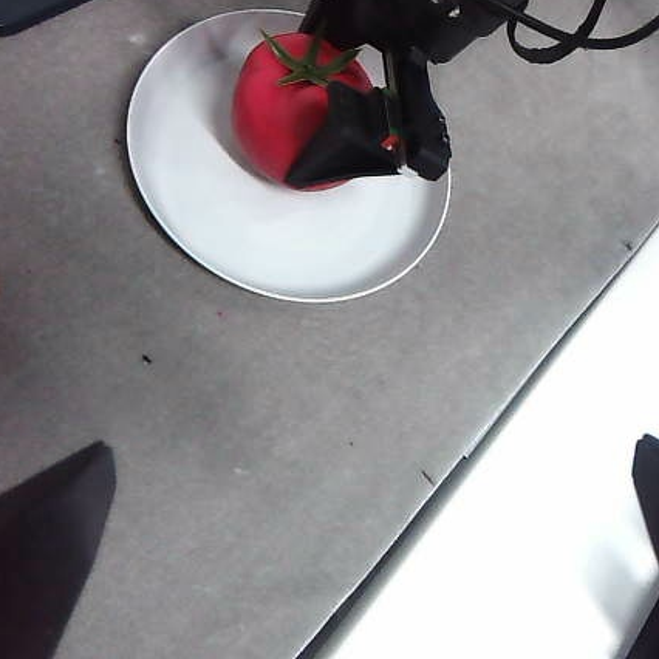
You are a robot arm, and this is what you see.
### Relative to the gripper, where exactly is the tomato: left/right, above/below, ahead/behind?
The fingertips will meet the tomato after a gripper-frame move of 4.9 centimeters left, 3.9 centimeters up and 25.7 centimeters forward.

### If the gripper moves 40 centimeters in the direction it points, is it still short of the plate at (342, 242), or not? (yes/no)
no

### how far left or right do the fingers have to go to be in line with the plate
Measured sideways from the fingers, the position of the plate is 2.1 centimeters left.

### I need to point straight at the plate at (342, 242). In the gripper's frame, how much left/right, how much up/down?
The sideways and vertical offset from the gripper's axis to the plate at (342, 242) is 2.1 centimeters left and 4.6 centimeters down.

